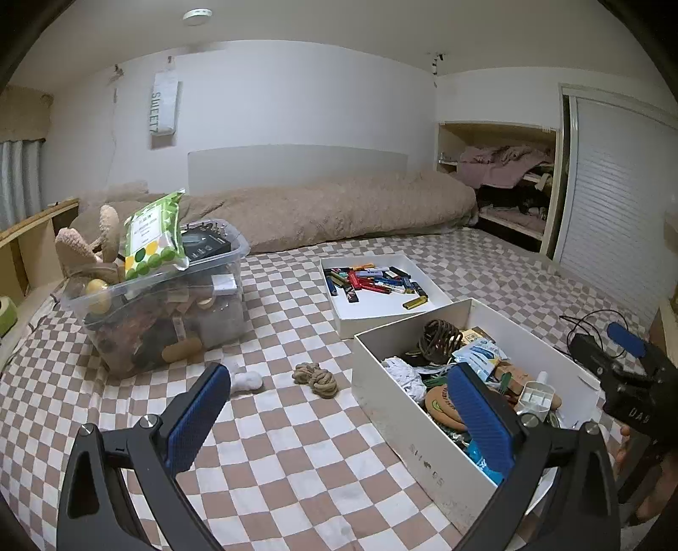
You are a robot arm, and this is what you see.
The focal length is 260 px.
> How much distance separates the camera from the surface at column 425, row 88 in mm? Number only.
1150
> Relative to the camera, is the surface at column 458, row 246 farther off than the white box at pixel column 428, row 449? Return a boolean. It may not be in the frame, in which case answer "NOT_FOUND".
True
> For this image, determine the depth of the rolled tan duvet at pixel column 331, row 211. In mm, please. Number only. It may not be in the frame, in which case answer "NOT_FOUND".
958
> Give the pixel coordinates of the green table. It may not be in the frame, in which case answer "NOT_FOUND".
NOT_FOUND
